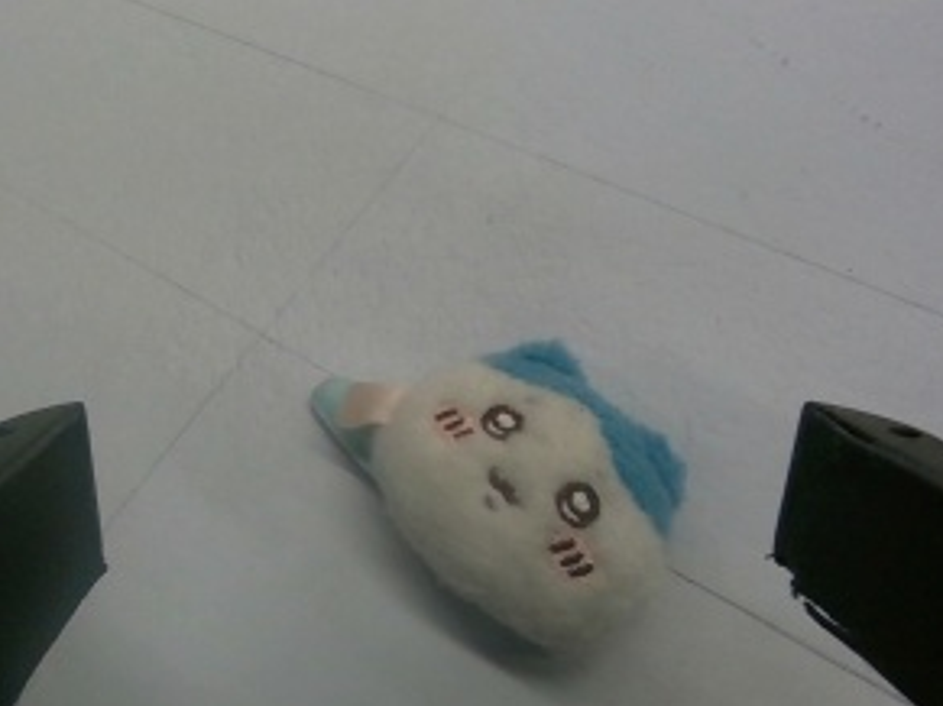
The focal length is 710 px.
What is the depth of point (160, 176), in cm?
22.8
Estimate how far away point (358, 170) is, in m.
0.219
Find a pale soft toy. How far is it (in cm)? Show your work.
Position in the image: (526, 480)
Edges: (424, 382), (640, 597)
Span in the image = √((640 - 424)² + (597 - 382)²) = 305 px
Actual span ≈ 5.9 cm
Depth = focal length · actual span / span in the image = 710 · 5.9 / 305 = 13.7 cm
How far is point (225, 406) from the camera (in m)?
0.189
